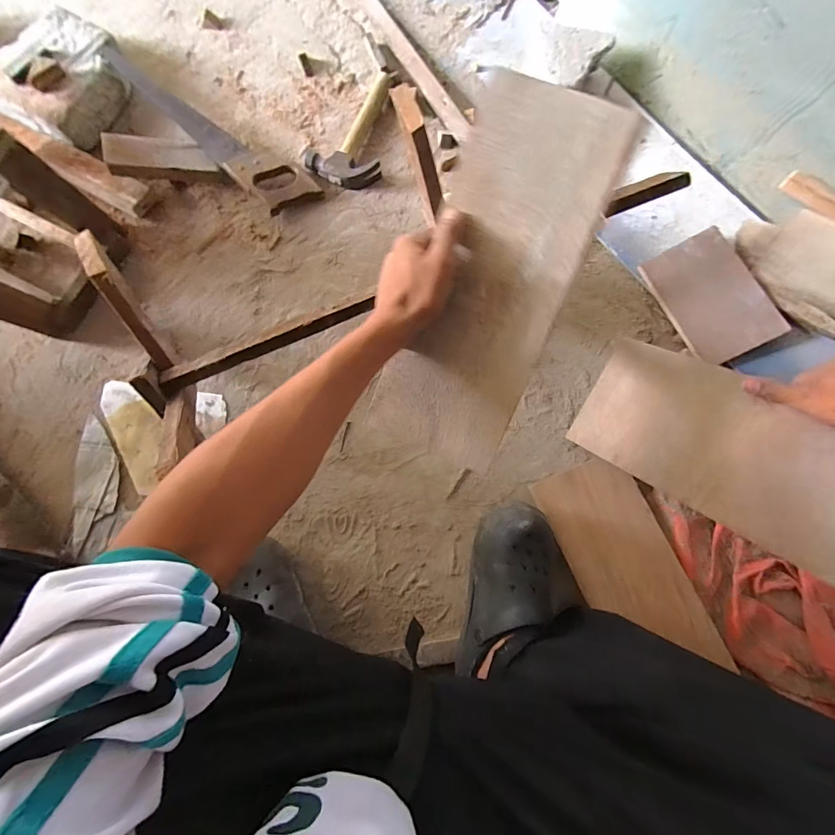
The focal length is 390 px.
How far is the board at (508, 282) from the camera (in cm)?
38.3
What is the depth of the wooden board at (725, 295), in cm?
62.0
